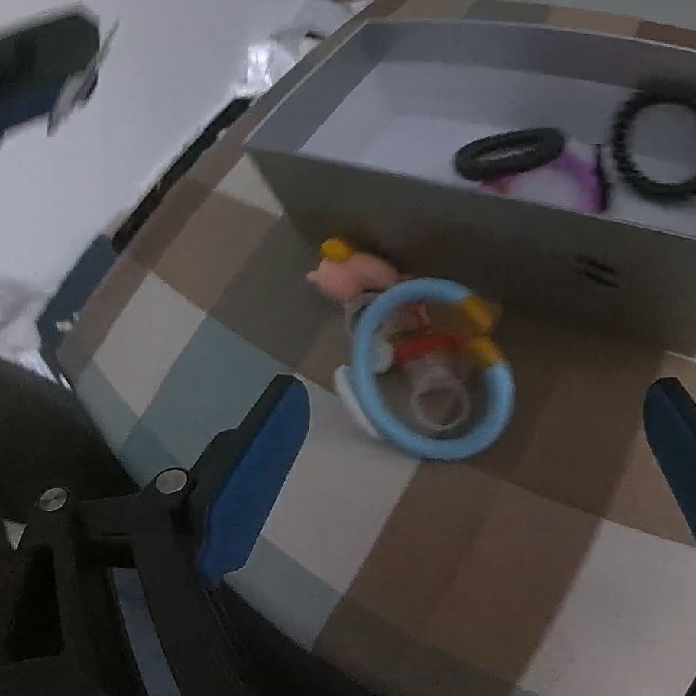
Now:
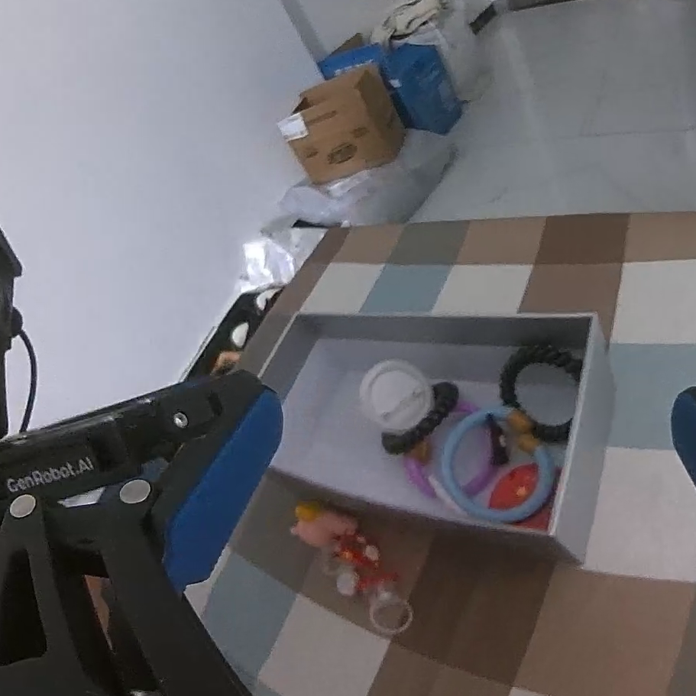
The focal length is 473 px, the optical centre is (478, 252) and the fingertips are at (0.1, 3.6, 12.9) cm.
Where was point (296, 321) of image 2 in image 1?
[360, 32]
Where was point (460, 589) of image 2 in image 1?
[541, 372]
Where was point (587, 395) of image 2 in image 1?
out of view
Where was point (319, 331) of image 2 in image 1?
[384, 53]
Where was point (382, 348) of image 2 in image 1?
[463, 74]
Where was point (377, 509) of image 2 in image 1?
[458, 197]
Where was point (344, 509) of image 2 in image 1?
[384, 251]
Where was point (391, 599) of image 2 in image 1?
[444, 380]
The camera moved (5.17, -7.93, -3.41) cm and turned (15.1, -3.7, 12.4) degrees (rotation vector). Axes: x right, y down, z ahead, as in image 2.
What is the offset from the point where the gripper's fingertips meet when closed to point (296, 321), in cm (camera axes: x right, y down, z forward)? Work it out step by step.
In image 1: (360, 32)
Lens distortion: too large to triangulate
Depth by eye ~ 26.5 cm
Right of the camera ~ -10.9 cm
Down from the camera ~ 4.1 cm
From the fingertips = (right, down, depth) - fingertips = (-10.9, 4.1, 26.5) - (0.1, 3.6, 12.9) = (-11.0, 0.5, 13.6) cm
Between the fingers? no
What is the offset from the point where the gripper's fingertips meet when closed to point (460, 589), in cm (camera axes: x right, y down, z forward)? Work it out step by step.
In image 1: (541, 372)
Lens distortion: significant, but it mostly cancels in the depth
With the camera's turn undone = (541, 372) rotated by (-15.1, 3.7, -12.4) degrees = (623, 497)
Disparity in x = 623 - 460 = 163 px
Pixels from centre = 623 - 478 = 145 px
Depth = (focal length * move right - pixels from centre * move ahead) / disparity = (473 * 5.17 - 145 * (-3.41)) / 163 = (2445.41 - (-494.45)) / 163 = 2939.86 / 163 = 18.0 cm
Right of the camera ~ -0.9 cm
Down from the camera ~ 15.8 cm
From the fingertips = (right, down, depth) - fingertips = (-0.9, 15.8, 18.0) - (0.1, 3.6, 12.9) = (-1.0, 12.2, 5.1) cm
Between the fingers? no
